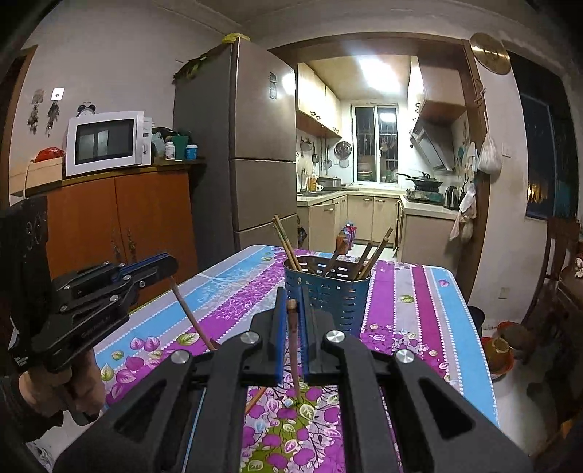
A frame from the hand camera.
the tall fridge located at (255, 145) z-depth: 104 centimetres
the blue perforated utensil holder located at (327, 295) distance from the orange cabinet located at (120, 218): 87 centimetres
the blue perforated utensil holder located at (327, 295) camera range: 34 centimetres
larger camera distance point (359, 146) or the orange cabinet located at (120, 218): point (359, 146)
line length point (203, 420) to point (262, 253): 80 centimetres
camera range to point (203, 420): 4 centimetres
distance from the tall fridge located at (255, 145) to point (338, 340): 112 centimetres
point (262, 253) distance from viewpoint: 83 centimetres
